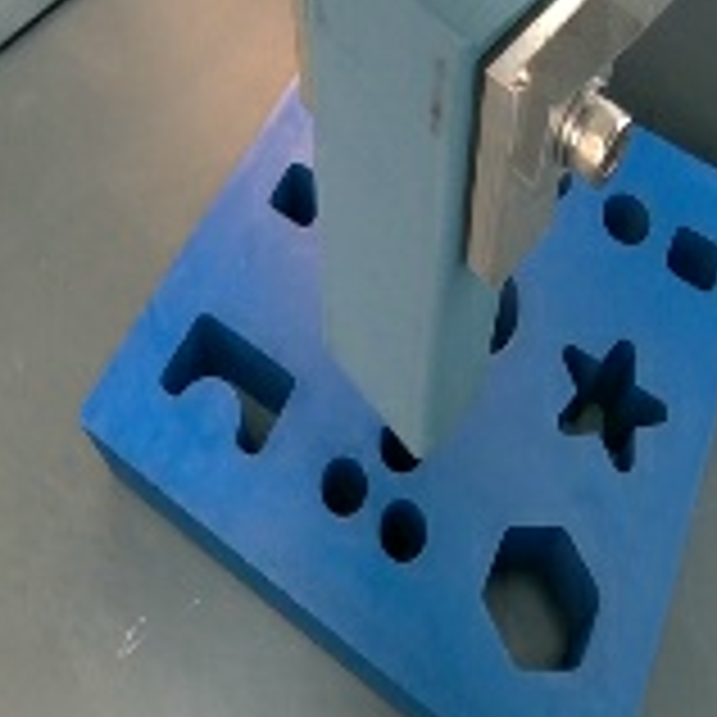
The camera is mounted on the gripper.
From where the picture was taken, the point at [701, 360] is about thirty centimetres away.
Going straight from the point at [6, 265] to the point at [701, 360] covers thirty-five centimetres.
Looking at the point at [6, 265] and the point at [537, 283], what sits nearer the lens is the point at [537, 283].
